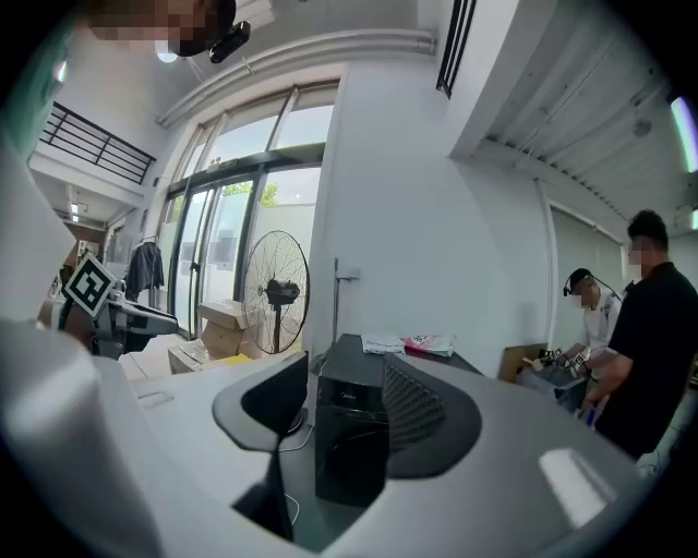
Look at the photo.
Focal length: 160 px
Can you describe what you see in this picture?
A fisheye view past dark gripper jaws shows a black appliance with two packets on top, a large standing fan and cardboard boxes by tall glass doors, and two people on the right in a white-walled room.
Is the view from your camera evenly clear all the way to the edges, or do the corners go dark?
The corners go dark.
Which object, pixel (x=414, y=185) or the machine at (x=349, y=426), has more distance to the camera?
Pixel (x=414, y=185).
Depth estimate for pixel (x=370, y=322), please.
Approx. 117.2 centimetres.
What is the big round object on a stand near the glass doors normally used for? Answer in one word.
Cooling
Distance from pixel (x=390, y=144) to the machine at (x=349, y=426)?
Approx. 188.6 centimetres.
